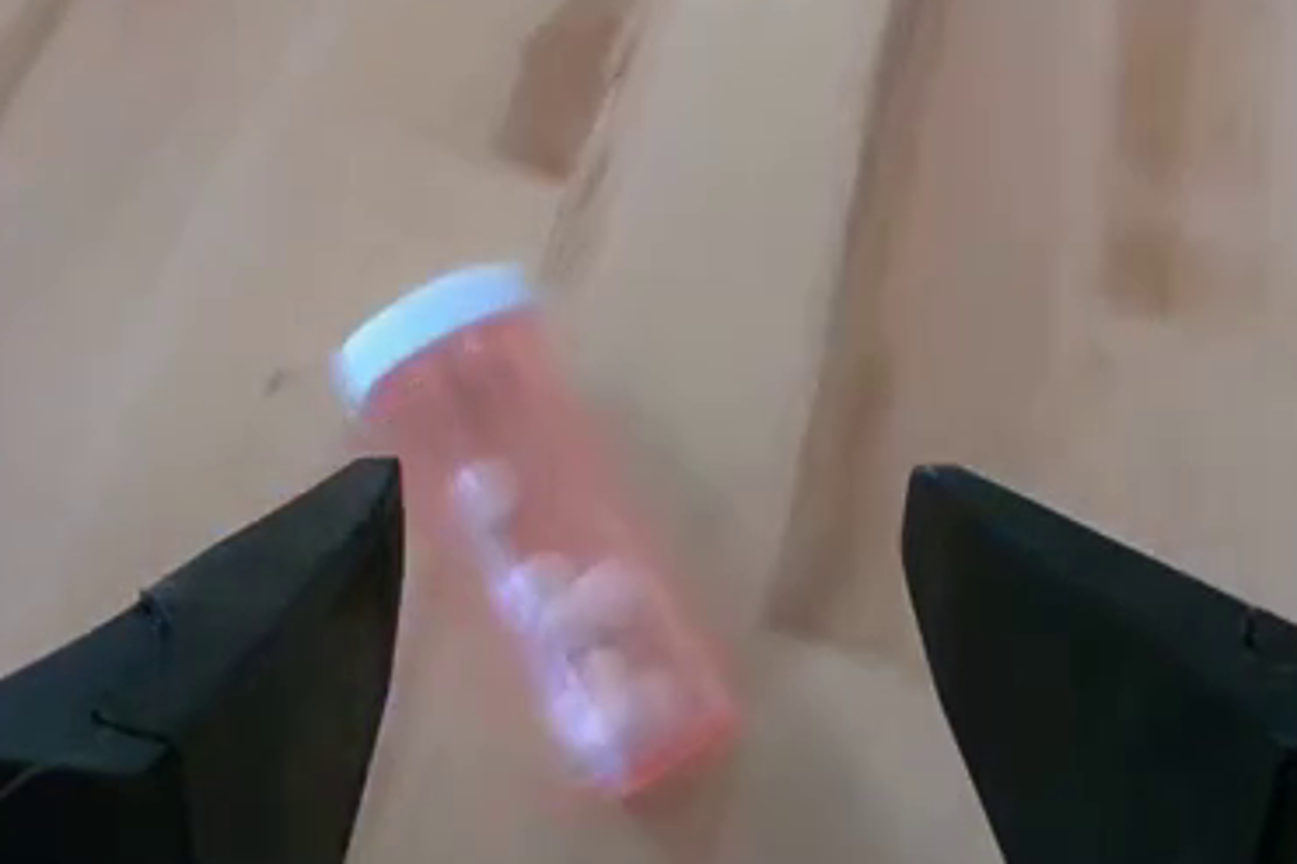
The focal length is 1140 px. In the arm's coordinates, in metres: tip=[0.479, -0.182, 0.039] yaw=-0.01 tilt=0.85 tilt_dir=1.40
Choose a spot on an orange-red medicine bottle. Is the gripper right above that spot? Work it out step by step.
Orange-red medicine bottle: pixel (550, 571)
Going straight down, the gripper lands at: (596, 615)
Error right in the picture: about -0.006 m
Error up in the picture: about 0.005 m
Picture right, in the arm's axes = (cos(yaw), sin(yaw)) = (cos(-0.01), sin(-0.01)) = (1.000, -0.010)
Picture up, in the arm's axes = (-sin(yaw), cos(yaw)) = (0.010, 1.000)
Move = error right * picture right + error up * picture up = -0.006 * (1.000, -0.010) + 0.005 * (0.010, 1.000) = (-0.006, 0.005) m
New position = tip + move = (0.479, -0.182) + (-0.006, 0.005) = (0.473, -0.177) m
Distance to move = sqrt((-0.006)^2 + 0.005^2) = 0.008 m
Lined up (within 0.02 m)? 0.008 < 0.02, so yes
